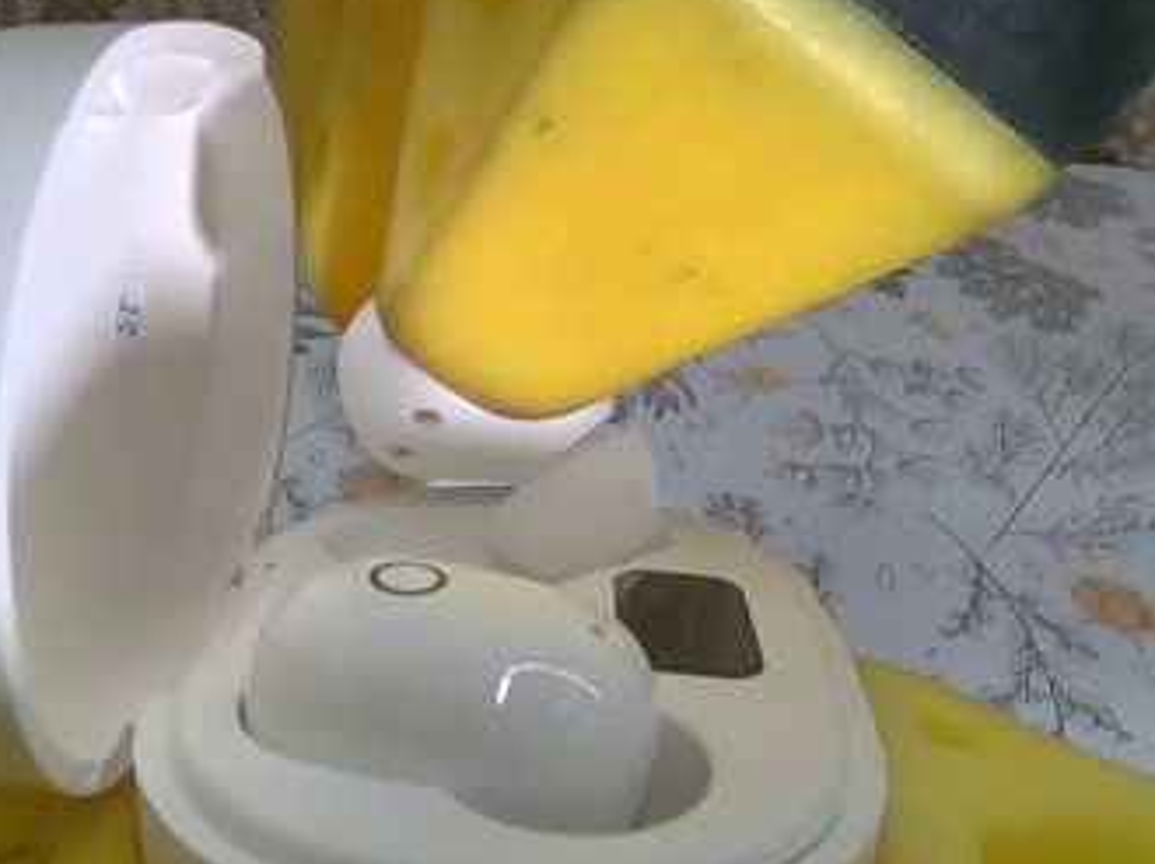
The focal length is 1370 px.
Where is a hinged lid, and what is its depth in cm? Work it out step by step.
Pixel: (68, 204)
Opposite edges: (8, 776), (101, 30)
Size in the image = √((101 − 8)² + (776 − 30)²) = 752 px
Actual size ≈ 3.5 cm
Distance from the camera = focal length × actual size ÷ size in the image = 1370 × 3.5 ÷ 752 = 6.4 cm
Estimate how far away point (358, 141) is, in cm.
10.2
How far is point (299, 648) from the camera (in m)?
0.067
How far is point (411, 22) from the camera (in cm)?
10.2
